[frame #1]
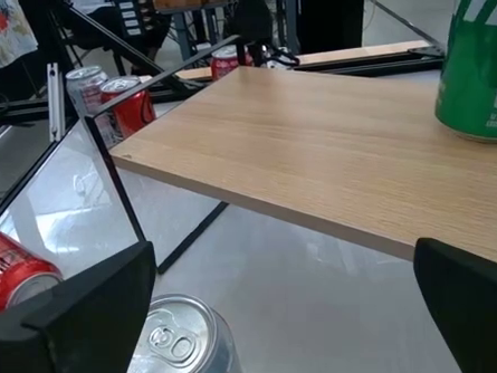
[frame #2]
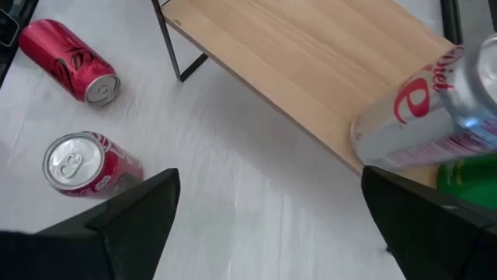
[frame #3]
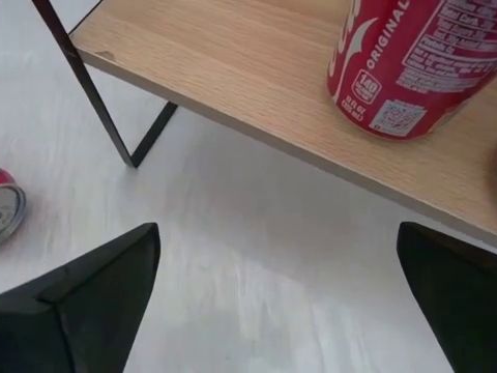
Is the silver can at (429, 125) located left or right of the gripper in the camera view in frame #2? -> right
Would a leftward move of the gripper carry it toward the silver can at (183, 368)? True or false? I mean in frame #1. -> true
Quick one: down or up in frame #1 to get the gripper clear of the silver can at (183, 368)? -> up
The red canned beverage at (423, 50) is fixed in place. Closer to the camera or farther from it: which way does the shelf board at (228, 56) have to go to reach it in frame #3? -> closer
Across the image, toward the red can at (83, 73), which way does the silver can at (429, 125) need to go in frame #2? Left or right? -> left
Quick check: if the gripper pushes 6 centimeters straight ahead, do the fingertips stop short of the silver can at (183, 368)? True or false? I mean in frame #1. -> false
